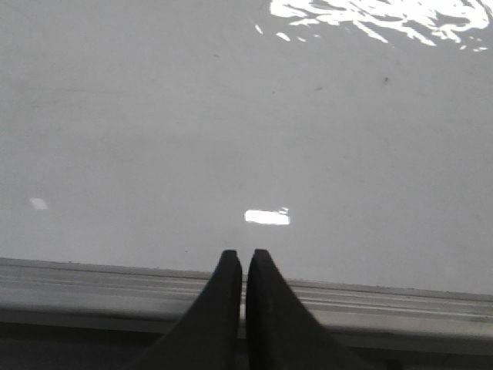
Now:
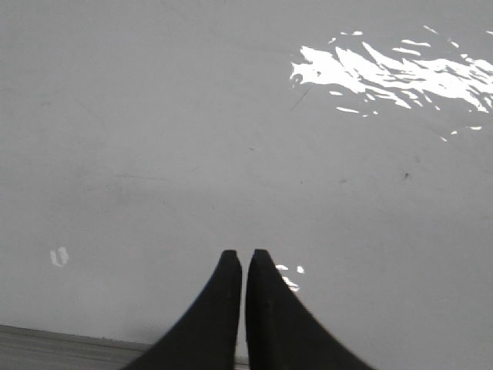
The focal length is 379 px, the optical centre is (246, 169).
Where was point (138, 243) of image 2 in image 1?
[96, 163]
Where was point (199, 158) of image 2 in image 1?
[158, 68]
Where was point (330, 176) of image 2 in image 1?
[305, 83]
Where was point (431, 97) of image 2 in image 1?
out of view
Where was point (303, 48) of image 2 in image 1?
out of view
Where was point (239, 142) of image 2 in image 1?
[202, 49]
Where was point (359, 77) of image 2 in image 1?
out of view
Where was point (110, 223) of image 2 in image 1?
[62, 142]
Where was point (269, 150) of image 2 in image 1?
[237, 57]
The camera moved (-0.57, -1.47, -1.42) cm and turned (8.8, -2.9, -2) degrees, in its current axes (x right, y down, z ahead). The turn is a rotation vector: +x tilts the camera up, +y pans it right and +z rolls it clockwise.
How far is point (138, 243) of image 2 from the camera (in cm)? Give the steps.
In image 1: (96, 163)
Lens distortion: small
Corrected for the turn = (96, 163) rotated by (-8.8, 2.9, 2) degrees = (116, 216)
Shift in y = 216 − 243 = -27 px
Pixels from centre = 216 − 169 = 47 px
Depth = (focal length × move down − pixels from centre × move ahead) ÷ shift = (379 × (-1.47) − 47 × (-1.42)) ÷ (-27) = (-557.13 − (-66.74)) ÷ (-27) = -490.39 ÷ (-27) = 18.2 cm
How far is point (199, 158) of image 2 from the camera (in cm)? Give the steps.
In image 1: (158, 68)
Lens distortion: small
Corrected for the turn = (158, 68) rotated by (-8.8, 2.9, 2) degrees = (183, 127)
Shift in y = 127 − 158 = -31 px
Pixels from centre = 127 − 169 = -42 px
Depth = (focal length × move down − pixels from centre × move ahead) ÷ shift = (379 × (-1.47) − (-42) × (-1.42)) ÷ (-31) = (-557.13 − 59.64) ÷ (-31) = -616.77 ÷ (-31) = 19.9 cm
